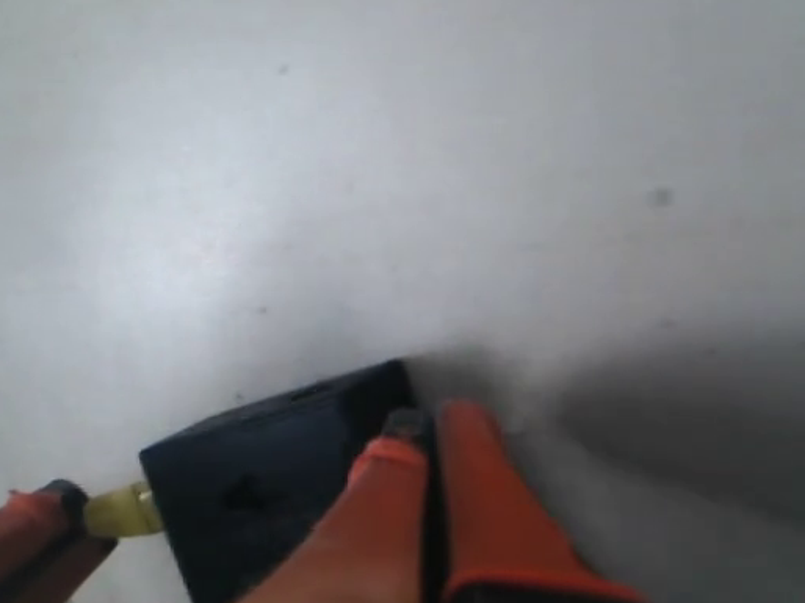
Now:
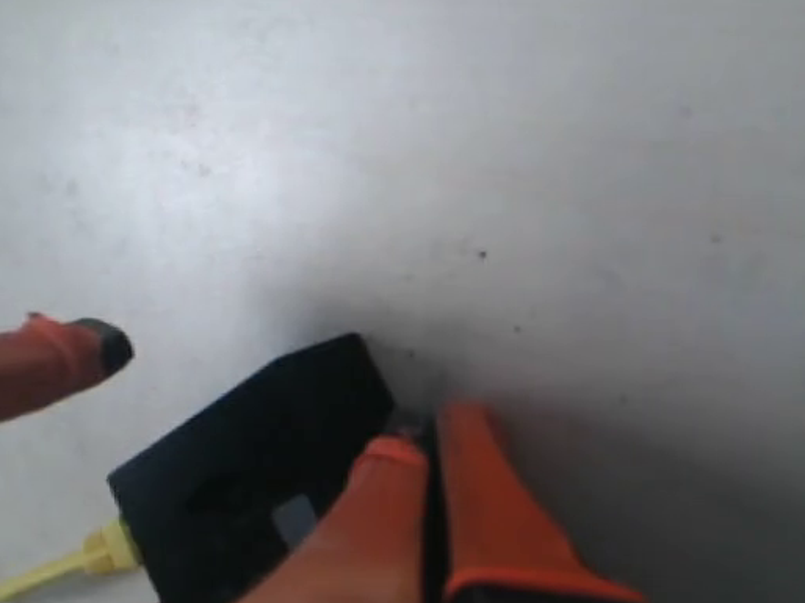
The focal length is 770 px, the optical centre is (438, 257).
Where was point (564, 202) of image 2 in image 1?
[296, 265]
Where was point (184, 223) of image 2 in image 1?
[71, 338]
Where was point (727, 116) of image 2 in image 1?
[368, 185]
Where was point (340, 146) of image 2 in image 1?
[155, 257]
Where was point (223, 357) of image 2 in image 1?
[119, 436]
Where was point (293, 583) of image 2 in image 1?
on the gripper
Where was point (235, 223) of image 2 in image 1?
[104, 330]
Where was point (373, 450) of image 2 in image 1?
on the gripper
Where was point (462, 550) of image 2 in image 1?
on the gripper
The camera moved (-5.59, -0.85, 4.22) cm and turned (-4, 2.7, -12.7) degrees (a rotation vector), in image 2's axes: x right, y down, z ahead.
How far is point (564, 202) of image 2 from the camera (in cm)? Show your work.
In image 1: (296, 265)
Lens distortion: small
Corrected for the turn = (296, 265) rotated by (4, -2.7, 12.7) degrees = (266, 176)
Parallax in x = 266 - 564 = -298 px
Pixels from centre = 266 - 438 = -172 px
Depth = (focal length * move right - pixels from centre * move ahead) / parallax = (770 * (-5.59) - (-172) * 4.22) / (-298) = (-4304.3 - (-725.84)) / (-298) = -3578.46 / (-298) = 12.0 cm
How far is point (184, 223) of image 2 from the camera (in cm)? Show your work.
In image 1: (71, 338)
Lens distortion: small
Corrected for the turn = (71, 338) rotated by (4, -2.7, 12.7) degrees = (23, 197)
Parallax in x = 23 - 184 = -161 px
Pixels from centre = 23 - 438 = -415 px
Depth = (focal length * move right - pixels from centre * move ahead) / parallax = (770 * (-5.59) - (-415) * 4.22) / (-161) = (-4304.3 - (-1751.3)) / (-161) = -2553 / (-161) = 15.9 cm
